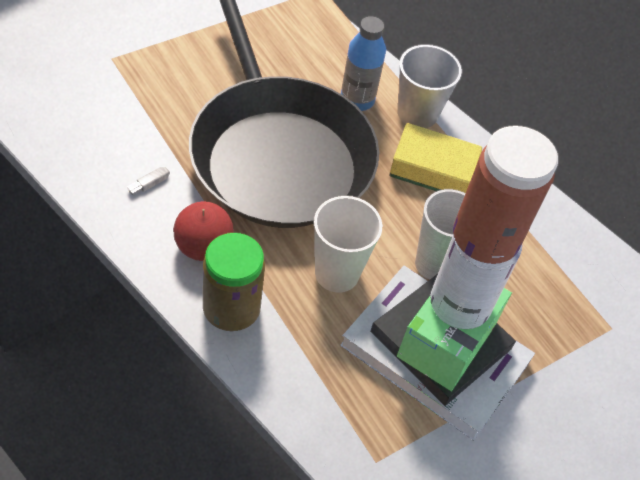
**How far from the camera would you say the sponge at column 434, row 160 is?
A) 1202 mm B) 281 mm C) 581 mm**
A

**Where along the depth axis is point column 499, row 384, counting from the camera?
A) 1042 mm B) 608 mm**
A

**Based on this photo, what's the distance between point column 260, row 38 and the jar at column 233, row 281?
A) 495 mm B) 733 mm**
A

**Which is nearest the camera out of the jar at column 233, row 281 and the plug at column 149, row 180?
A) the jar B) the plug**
A

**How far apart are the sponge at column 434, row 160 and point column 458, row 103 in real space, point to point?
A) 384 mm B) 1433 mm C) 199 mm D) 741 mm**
B

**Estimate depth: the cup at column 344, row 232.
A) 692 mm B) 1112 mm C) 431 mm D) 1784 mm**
B

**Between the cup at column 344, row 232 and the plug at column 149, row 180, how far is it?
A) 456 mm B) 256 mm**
B

